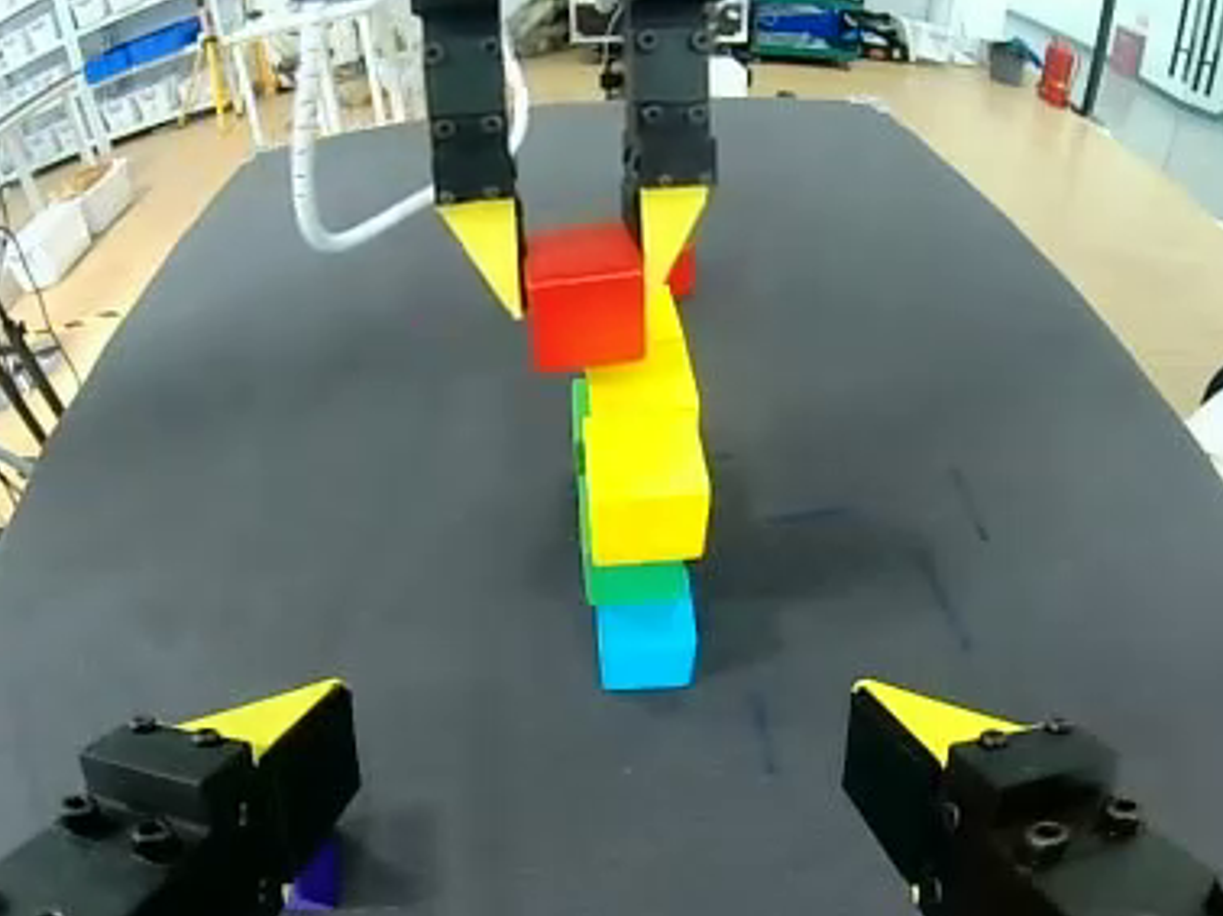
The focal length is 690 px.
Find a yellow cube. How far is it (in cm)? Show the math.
Position in the image: (645, 461)
Opposite edges: (643, 416), (652, 561)
Apparent size = √((652 − 643)² + (561 − 416)²) = 145 px
Actual size ≈ 3.9 cm
Distance = focal length × actual size / apparent size = 690 × 3.9 / 145 = 18.6 cm
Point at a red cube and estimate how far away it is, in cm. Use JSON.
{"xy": [587, 305], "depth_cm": 18.0}
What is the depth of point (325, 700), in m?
0.095
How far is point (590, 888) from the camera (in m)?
0.173
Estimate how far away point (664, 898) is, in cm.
17.0
